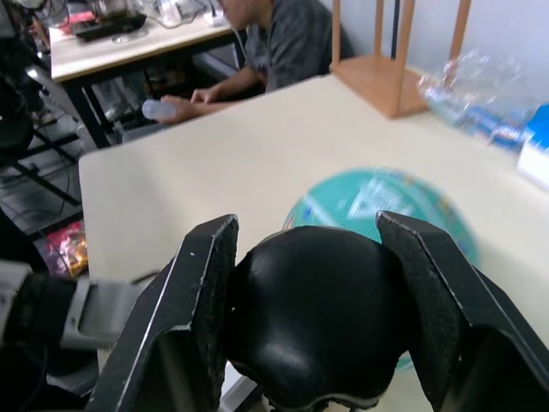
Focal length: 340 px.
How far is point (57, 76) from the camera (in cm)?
123.5
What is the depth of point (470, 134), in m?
0.60
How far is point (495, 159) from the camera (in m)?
0.54
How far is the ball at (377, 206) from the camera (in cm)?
28.3
